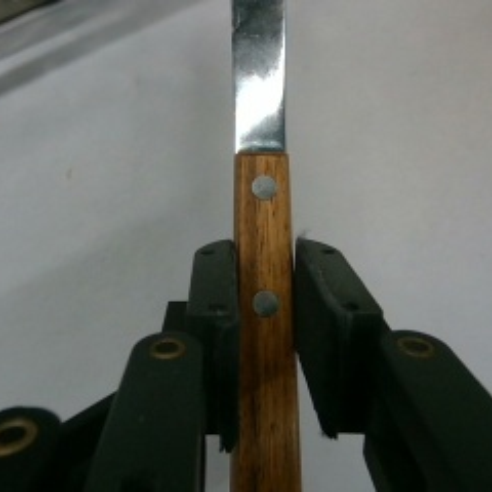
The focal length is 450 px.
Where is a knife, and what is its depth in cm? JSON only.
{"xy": [263, 236], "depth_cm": 9.0}
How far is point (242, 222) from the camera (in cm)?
9.1
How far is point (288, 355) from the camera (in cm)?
8.6
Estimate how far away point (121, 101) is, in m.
0.161
